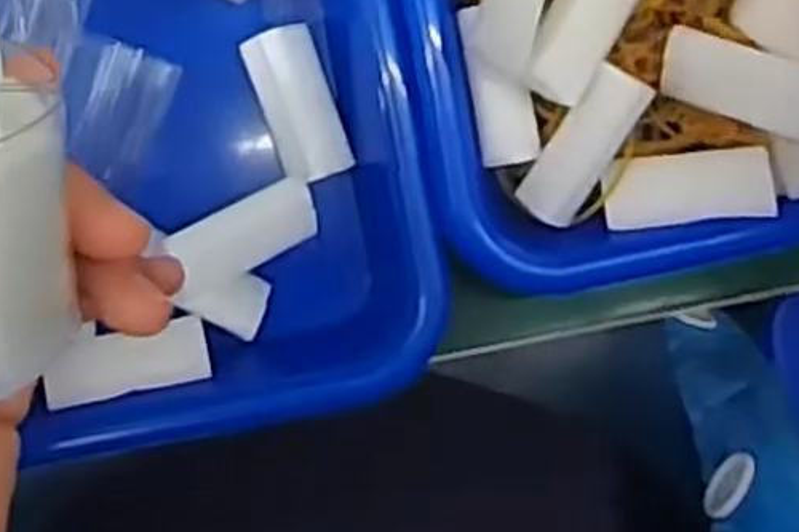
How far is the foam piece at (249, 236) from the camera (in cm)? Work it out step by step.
Edges: (182, 267), (313, 202)
Real span: about 4.1 cm
Span in the image = sqrt((313 - 182)^2 + (267 - 202)^2) = 146 px
Focal length: about 1150 px
Distance from the camera = focal length * real span / span in the image = 1150 * 4.1 / 146 = 32.3 cm
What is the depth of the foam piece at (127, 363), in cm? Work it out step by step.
Edges: (43, 380), (207, 346)
Real span: about 4.7 cm
Span in the image = sqrt((207 - 43)^2 + (380 - 346)^2) = 167 px
Distance from the camera = focal length * real span / span in the image = 1150 * 4.7 / 167 = 32.4 cm
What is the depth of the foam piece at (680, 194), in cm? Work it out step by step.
Edges: (604, 200), (775, 182)
Real span: about 4.8 cm
Span in the image = sqrt((775 - 604)^2 + (200 - 182)^2) = 172 px
Distance from the camera = focal length * real span / span in the image = 1150 * 4.8 / 172 = 32.1 cm
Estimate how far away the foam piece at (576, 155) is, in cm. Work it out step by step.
Edges: (631, 77), (537, 220)
Real span: about 4.7 cm
Span in the image = sqrt((631 - 537)^2 + (220 - 77)^2) = 171 px
Distance from the camera = focal length * real span / span in the image = 1150 * 4.7 / 171 = 31.6 cm
